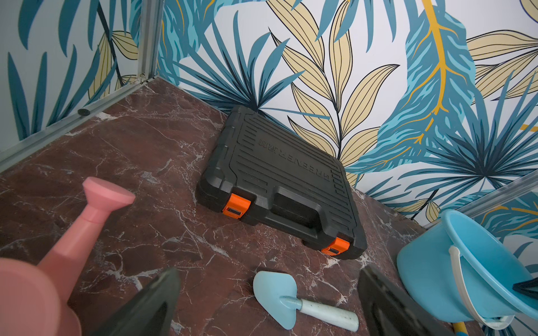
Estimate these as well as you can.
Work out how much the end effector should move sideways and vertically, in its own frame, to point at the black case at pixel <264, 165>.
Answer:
Left 0.008 meters and down 0.081 meters
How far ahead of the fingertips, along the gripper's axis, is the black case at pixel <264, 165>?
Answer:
Roughly 0.282 meters
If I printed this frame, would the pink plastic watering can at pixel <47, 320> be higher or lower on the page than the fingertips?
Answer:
Lower
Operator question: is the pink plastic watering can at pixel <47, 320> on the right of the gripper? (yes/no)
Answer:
No
